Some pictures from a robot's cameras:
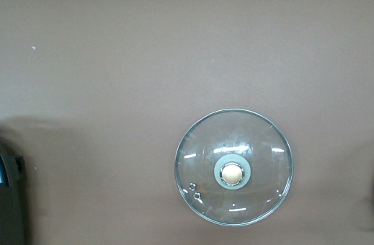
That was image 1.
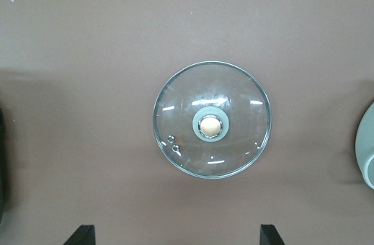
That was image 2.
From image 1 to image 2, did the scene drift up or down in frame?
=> Up.
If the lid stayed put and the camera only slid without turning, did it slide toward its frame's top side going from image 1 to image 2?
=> No.
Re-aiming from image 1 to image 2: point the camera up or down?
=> Down.
